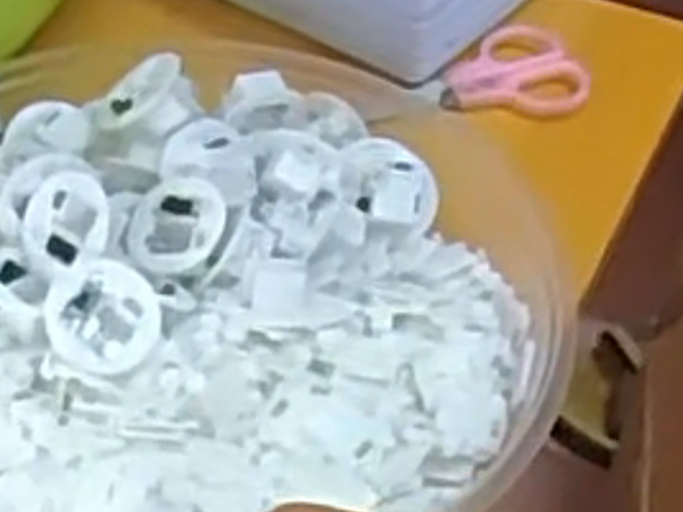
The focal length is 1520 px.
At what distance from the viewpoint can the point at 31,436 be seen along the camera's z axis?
1.340 ft

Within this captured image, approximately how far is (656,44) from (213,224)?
0.243m

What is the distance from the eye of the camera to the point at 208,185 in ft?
1.534

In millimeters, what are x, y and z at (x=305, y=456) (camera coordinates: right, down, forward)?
(-10, 55, 423)

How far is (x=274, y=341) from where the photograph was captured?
0.445 meters

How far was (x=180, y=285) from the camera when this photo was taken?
46.8 centimetres

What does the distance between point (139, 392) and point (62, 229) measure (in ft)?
0.193

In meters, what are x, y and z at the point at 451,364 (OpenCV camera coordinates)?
(0.032, 0.032, 0.449)

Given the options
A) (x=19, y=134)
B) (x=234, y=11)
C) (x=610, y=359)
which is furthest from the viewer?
(x=610, y=359)

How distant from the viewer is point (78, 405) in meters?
0.418

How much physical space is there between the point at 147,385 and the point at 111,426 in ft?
0.067

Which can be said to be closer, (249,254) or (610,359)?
(249,254)

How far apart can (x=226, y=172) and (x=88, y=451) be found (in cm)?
10.9

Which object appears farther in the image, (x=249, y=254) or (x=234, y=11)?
(x=234, y=11)

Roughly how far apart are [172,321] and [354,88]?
12.5 centimetres

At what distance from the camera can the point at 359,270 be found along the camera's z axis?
1.599 feet

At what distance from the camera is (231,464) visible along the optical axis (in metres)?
0.415

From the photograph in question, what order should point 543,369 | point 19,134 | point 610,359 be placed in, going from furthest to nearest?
point 610,359, point 19,134, point 543,369

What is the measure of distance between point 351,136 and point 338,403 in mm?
110

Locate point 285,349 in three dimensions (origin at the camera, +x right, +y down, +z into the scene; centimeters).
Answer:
(-1.6, 2.7, 44.6)

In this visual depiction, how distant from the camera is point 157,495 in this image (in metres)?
0.402

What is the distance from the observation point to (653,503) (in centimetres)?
89.4
